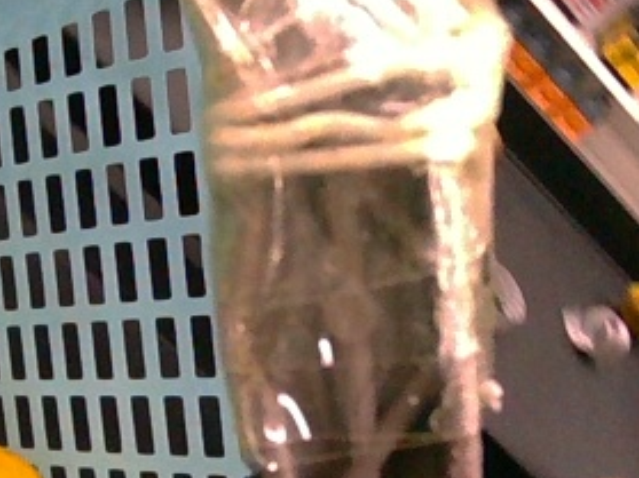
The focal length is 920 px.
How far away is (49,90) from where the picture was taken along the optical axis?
1.037ft

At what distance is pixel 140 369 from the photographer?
1.009ft

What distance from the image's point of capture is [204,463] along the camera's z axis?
11.53 inches

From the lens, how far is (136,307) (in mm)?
305

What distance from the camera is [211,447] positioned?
292mm

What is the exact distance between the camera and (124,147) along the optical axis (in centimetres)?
30.0

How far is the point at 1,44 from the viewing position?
1.065ft
